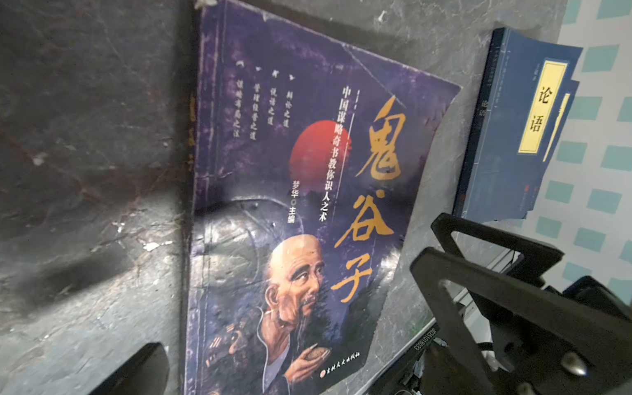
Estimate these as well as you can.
[INFO] camera depth of pixel (148,115): 10cm
[INFO] pixel (181,12) depth (from camera): 10cm
[INFO] pixel (296,80) depth: 12cm
[INFO] deeper of pixel (56,208) and pixel (521,155): Pixel (521,155)
[INFO] pixel (56,208) to pixel (521,155) straight line: 42cm
[INFO] measured depth of pixel (37,335): 9cm
[INFO] camera depth of pixel (362,145): 16cm
